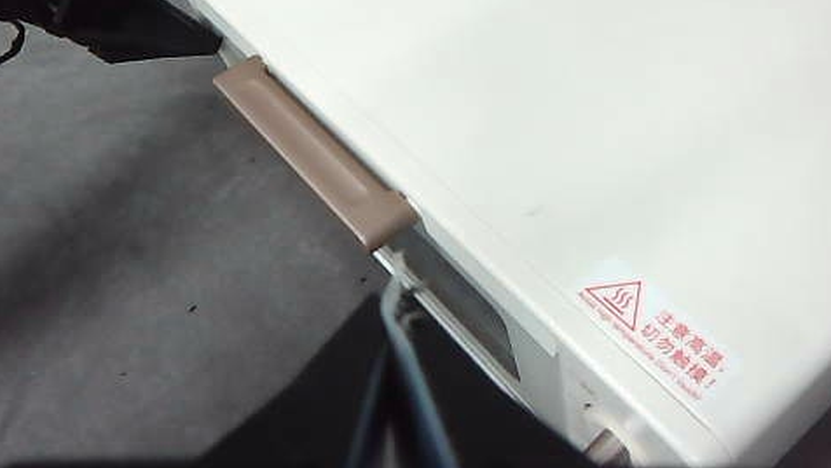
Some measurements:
Estimate the true distance between the red warning label seen at (618,297) and the beige handle seen at (374,210). Give it in millimetres.
Answer:
106
For my depth test, please say which of the red warning label seen at (618,297) and the beige handle seen at (374,210) is the farther object.
Answer:
beige handle
Could you tell me the width of the beige handle seen at (374,210) in millimetres?
Answer:
22
